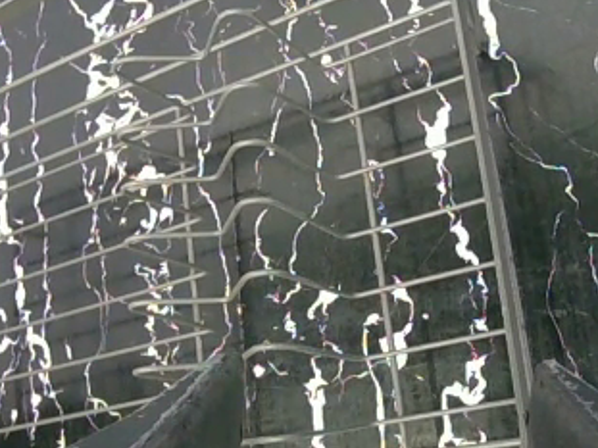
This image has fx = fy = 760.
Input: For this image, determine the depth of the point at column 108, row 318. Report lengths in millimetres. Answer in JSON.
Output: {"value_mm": 467}
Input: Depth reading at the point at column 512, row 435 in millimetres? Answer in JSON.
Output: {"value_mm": 324}
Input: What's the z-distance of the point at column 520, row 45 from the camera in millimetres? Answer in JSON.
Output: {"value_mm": 364}
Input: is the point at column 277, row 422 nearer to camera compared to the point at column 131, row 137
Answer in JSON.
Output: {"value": true}
